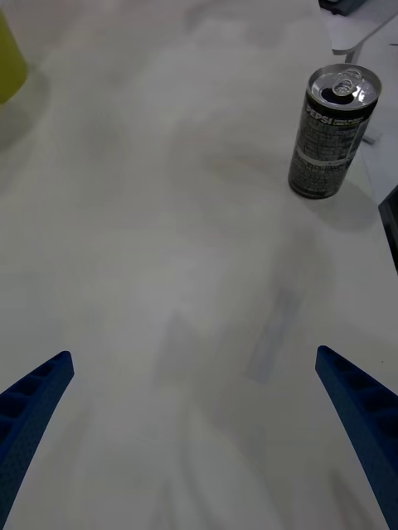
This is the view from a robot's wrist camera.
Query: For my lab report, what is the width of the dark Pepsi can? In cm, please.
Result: 5.2cm.
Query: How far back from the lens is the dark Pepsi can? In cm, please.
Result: 24.6cm.
